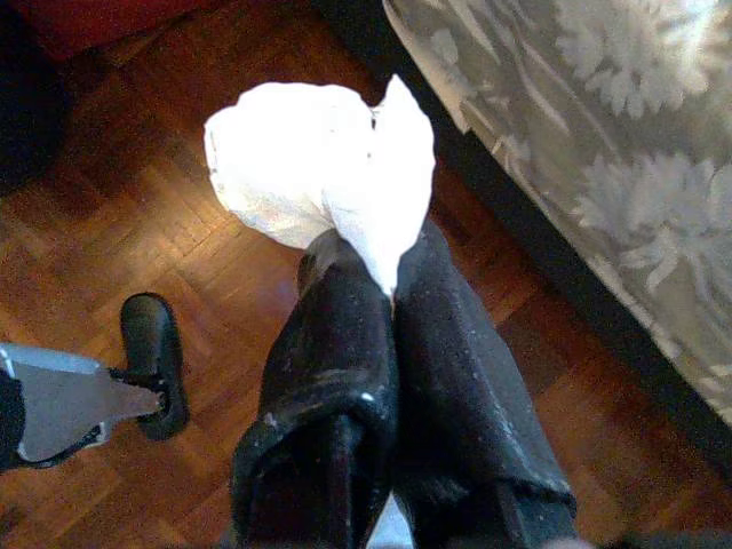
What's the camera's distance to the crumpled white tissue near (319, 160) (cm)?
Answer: 7.8
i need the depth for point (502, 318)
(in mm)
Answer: 647
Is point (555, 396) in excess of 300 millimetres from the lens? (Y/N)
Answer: Y.
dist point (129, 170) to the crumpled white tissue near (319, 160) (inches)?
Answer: 24.5
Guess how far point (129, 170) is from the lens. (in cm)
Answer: 60.8
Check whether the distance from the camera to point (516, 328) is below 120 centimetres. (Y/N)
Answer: Y.
